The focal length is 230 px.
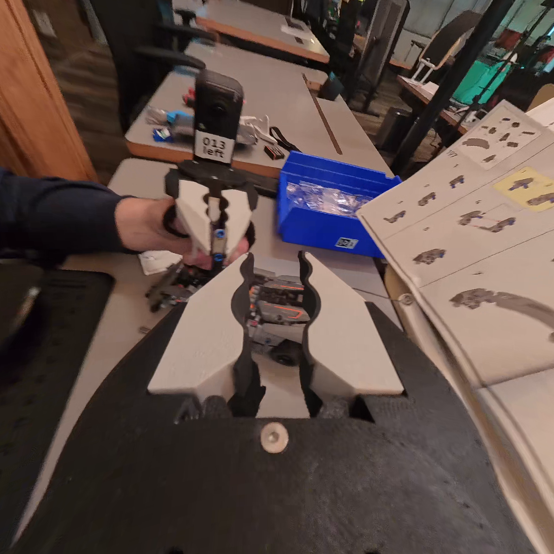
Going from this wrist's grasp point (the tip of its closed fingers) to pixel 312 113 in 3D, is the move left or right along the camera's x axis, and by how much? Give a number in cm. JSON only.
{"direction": "right", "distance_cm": 14.0}

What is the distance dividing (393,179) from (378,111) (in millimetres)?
4388

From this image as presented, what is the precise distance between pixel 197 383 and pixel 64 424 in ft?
1.05

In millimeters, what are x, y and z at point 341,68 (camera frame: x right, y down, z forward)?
(1003, -3238, 3615)

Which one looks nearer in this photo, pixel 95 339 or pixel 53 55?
pixel 95 339

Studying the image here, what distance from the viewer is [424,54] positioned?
7.430 ft

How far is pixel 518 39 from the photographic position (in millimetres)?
4950

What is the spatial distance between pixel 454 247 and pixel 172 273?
1.198 feet

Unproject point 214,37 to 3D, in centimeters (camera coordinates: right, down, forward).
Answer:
(-33.0, -125.7, 122.1)

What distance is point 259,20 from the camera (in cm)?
155.6

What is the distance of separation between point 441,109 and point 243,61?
97.9 centimetres

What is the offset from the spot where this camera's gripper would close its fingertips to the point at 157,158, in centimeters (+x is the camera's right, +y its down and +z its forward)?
(-29.7, -27.9, 42.2)

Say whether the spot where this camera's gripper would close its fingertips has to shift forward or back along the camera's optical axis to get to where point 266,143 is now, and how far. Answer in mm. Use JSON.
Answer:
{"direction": "forward", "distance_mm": 534}

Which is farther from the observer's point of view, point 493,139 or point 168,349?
point 493,139

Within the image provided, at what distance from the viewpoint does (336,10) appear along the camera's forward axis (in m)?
4.15

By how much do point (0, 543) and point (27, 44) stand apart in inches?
28.35

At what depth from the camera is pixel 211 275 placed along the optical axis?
36.0 cm

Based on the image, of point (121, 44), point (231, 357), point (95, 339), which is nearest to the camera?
point (231, 357)

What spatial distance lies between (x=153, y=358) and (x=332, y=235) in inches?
17.69

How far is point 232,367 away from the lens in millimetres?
68

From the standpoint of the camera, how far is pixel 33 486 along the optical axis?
0.748 feet

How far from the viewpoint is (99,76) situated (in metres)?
2.41

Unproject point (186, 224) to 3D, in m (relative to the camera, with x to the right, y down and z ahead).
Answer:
(-0.072, -0.041, 0.184)

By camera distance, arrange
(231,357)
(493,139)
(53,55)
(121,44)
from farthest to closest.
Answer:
(53,55), (121,44), (493,139), (231,357)

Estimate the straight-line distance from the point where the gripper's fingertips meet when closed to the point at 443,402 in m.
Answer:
0.11

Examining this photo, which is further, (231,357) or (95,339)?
(95,339)

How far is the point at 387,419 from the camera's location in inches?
2.22
